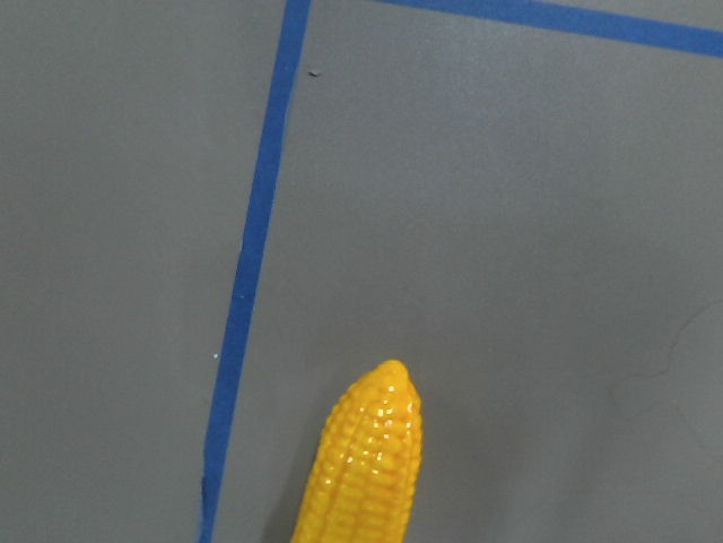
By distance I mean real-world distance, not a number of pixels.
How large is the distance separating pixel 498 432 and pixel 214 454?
120mm

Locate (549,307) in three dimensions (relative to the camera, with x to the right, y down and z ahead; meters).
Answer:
(0.076, 0.015, 0.212)

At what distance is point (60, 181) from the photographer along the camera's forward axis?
8.68 inches

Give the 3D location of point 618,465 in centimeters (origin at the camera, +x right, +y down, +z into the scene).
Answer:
(10.5, 8.0, 21.2)

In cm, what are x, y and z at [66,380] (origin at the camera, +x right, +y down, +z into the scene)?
(-12.7, 4.8, 22.4)

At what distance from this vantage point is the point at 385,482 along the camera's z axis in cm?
18.2

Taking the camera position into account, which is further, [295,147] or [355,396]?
[295,147]

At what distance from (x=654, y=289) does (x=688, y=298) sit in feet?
0.046

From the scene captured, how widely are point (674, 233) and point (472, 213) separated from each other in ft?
0.265

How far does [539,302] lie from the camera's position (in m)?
0.212

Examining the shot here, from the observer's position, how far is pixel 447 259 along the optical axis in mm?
213

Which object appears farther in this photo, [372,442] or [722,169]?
[722,169]

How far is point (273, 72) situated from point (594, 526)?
22.8cm

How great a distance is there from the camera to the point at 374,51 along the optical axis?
0.211m

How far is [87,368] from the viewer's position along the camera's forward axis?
0.223 meters

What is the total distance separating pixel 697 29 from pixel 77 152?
25.7 cm

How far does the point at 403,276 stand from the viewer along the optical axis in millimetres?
214

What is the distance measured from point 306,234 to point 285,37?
8.1 cm

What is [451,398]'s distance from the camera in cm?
21.5

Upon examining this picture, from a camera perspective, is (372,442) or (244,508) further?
(244,508)

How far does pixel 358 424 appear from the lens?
0.615ft
